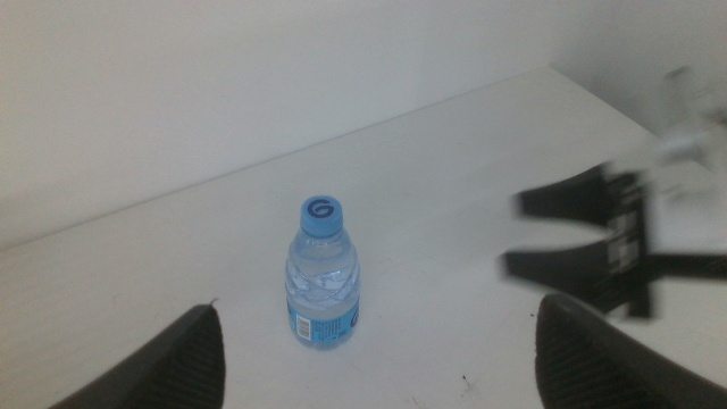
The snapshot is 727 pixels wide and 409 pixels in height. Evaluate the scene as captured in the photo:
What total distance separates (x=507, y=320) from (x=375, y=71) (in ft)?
1.146

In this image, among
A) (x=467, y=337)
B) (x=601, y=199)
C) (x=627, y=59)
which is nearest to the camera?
(x=601, y=199)

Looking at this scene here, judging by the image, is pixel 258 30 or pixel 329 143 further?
pixel 329 143

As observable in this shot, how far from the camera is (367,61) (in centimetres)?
64.2

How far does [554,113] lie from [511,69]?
4.22 inches

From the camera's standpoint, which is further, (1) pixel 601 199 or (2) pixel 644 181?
(1) pixel 601 199

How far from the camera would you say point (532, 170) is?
65.9cm

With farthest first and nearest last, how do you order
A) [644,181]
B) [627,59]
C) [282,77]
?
[627,59]
[282,77]
[644,181]

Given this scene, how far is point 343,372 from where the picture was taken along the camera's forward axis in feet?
1.521

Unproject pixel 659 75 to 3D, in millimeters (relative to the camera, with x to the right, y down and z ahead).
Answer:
(476, -217, 849)

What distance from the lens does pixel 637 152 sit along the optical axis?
69.0cm

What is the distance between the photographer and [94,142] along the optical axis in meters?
0.525

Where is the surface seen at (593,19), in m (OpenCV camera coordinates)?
(0.359, -0.301, 0.829)

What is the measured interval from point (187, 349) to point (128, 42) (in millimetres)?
464

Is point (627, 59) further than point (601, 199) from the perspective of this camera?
Yes

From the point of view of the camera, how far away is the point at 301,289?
41.0 cm

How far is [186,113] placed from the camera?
0.558 metres

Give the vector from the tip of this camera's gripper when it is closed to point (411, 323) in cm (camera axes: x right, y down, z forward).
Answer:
(3.7, 8.4, 38.1)

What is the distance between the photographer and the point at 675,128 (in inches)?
11.29

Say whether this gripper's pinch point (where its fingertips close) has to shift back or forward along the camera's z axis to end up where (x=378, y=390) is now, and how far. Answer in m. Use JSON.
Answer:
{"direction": "forward", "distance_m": 0.334}

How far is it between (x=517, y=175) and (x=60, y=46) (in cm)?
51.0

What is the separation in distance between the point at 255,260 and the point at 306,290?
15.8 centimetres

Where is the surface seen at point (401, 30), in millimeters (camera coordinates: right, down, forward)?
(39, -219, 637)

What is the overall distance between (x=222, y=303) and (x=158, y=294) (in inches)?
2.59

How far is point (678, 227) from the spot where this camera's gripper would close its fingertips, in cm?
27.0

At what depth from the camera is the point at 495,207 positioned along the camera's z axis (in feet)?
2.011

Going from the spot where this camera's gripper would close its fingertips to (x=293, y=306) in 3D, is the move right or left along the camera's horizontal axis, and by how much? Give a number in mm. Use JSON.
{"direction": "left", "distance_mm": 68}
